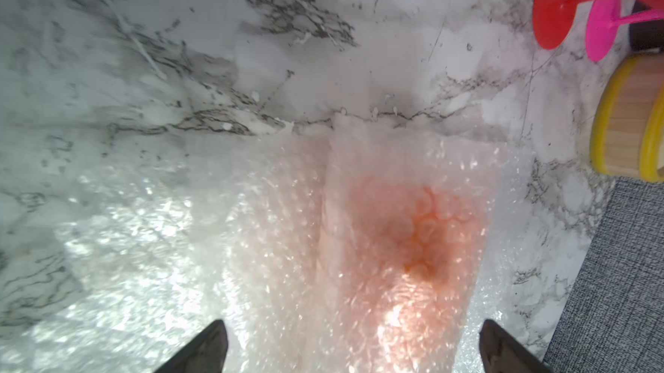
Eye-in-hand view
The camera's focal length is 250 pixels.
The sideways and vertical offset from the gripper's axis to the bubble wrap @ (x=258, y=181) is 57 mm to the left and 20 mm up.
The end effector points straight at the yellow steamer basket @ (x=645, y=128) after shifting 369 mm to the right and 13 mm up.
The forward distance from the fingertips along the approach axis to the yellow steamer basket is 246 mm.
Ignoring sideways offset, the bubble wrap @ (x=258, y=181) is ahead of the fingertips along the tool axis by 83 mm.
